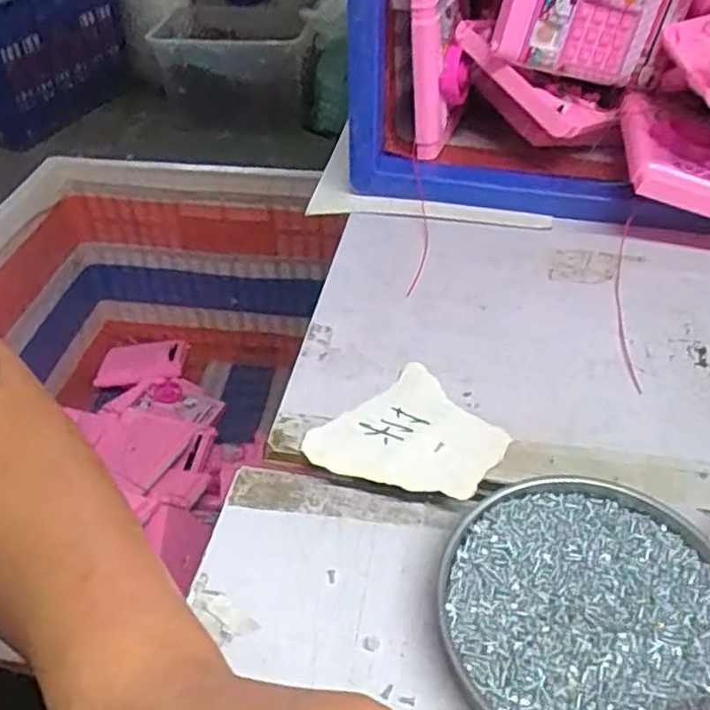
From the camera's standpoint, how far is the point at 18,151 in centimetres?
228.0

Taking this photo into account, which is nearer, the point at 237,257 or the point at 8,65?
the point at 237,257

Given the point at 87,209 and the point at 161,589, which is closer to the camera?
the point at 161,589

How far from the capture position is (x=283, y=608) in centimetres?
35.1

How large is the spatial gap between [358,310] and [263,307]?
34.83 inches

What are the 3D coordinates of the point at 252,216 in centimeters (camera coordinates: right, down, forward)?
(-17.7, -24.0, 121.2)

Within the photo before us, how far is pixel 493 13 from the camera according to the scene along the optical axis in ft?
1.939

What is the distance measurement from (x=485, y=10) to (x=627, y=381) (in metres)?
0.360

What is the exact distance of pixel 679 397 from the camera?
1.406ft

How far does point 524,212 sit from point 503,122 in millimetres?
103

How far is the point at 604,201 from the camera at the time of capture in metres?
0.567

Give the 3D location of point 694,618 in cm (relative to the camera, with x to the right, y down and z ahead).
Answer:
(15.3, 11.8, 32.3)

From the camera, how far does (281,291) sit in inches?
51.94

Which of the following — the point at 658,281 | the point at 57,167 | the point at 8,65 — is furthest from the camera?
the point at 8,65

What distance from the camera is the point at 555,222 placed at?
0.579m

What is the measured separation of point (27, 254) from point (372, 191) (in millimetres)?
927

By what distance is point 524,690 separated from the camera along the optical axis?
31.0 centimetres

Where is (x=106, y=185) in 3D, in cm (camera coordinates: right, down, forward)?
(-42.7, -29.3, 121.3)

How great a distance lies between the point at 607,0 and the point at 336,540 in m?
0.455

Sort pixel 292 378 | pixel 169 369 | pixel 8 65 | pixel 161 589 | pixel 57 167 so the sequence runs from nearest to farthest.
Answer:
pixel 161 589 → pixel 292 378 → pixel 57 167 → pixel 169 369 → pixel 8 65

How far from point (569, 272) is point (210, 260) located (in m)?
0.889

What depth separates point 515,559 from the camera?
0.349 metres

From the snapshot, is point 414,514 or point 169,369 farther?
point 169,369
